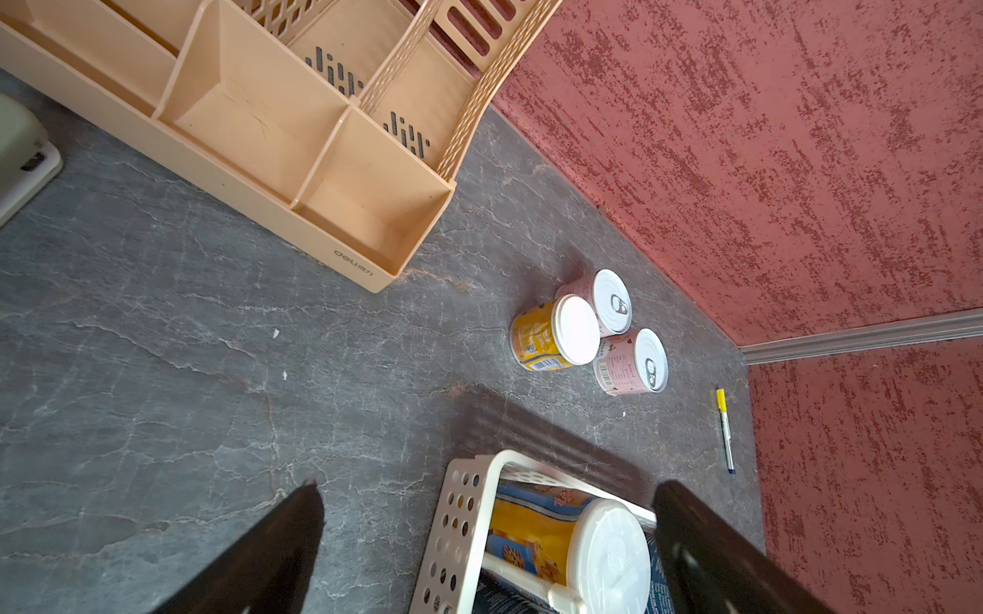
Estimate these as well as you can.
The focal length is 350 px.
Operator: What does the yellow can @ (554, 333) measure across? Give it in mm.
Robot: 64
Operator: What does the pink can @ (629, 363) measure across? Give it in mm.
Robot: 99
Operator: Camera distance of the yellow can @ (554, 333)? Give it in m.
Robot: 0.330
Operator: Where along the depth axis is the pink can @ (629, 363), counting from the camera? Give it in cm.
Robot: 42.2
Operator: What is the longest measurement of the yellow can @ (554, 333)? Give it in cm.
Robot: 9.2
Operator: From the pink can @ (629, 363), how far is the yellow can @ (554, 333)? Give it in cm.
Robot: 14.9
